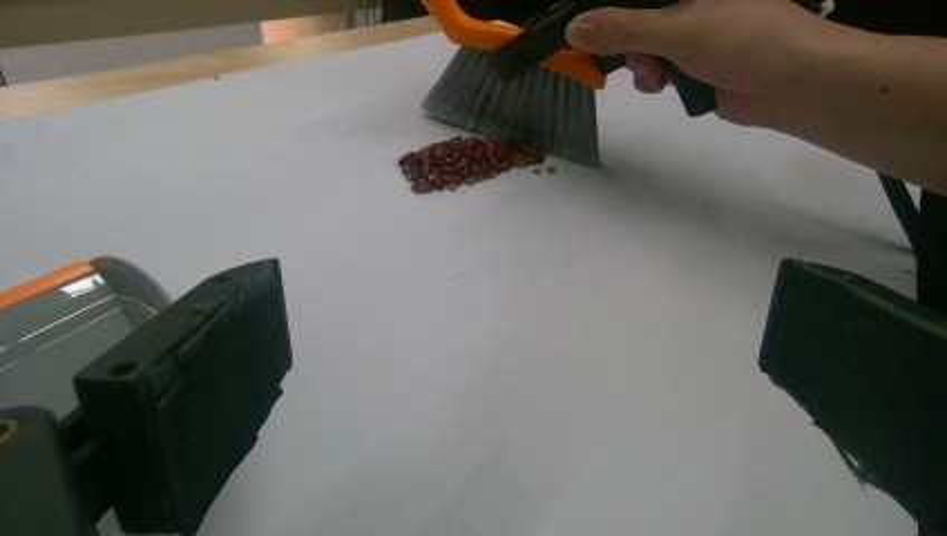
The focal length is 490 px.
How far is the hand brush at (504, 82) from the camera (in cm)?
38.4
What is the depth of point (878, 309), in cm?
6.9
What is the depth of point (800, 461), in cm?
19.9
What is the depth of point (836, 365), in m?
0.075
